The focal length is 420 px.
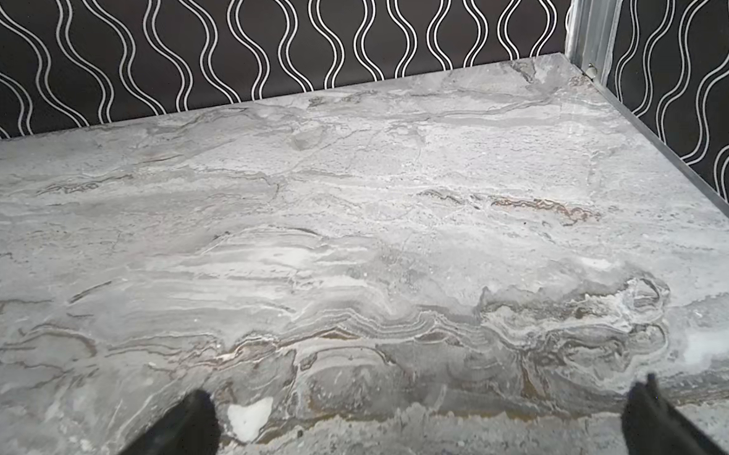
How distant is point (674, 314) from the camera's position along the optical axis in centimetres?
20.3

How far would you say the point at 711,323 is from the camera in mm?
196

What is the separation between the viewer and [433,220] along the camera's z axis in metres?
0.279

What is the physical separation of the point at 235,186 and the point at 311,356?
0.535 ft

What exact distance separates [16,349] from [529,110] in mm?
385

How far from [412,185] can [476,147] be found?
0.066 metres

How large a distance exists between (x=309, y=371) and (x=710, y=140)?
1.161ft

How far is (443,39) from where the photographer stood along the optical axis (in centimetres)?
44.0

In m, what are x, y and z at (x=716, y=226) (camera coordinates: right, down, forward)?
(0.219, 0.000, 0.231)

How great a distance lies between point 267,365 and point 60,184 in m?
0.271

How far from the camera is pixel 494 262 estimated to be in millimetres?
247

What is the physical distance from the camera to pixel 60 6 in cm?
41.6

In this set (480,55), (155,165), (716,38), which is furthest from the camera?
(480,55)

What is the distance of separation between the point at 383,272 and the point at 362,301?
0.072ft

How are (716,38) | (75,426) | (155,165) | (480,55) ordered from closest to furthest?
(75,426) → (716,38) → (155,165) → (480,55)

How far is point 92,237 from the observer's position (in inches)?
12.82

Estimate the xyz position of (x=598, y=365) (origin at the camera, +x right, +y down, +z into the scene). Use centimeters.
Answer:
(11.4, 6.2, 19.6)

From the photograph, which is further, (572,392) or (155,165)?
(155,165)

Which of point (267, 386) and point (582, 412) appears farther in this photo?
point (267, 386)

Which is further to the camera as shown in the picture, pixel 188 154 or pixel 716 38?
pixel 188 154

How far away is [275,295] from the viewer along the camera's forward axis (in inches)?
10.31

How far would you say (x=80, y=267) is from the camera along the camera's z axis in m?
0.307

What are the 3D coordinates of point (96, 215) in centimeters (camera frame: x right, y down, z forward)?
(-19.8, -1.2, 34.3)
